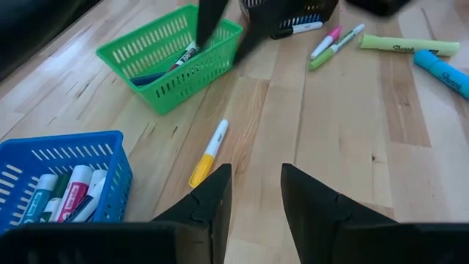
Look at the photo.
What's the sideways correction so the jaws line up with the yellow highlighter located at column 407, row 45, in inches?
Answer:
8.7 in to the right
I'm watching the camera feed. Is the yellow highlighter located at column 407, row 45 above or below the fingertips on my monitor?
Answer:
Above
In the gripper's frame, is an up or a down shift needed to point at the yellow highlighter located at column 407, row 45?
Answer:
Up
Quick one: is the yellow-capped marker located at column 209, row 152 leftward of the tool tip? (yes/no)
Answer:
Yes
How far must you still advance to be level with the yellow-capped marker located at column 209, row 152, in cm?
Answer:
12.5 cm
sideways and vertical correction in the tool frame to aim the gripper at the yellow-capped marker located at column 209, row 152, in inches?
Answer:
1.5 in to the left and 1.8 in down
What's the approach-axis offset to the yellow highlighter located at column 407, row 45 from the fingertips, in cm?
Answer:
24.4 cm
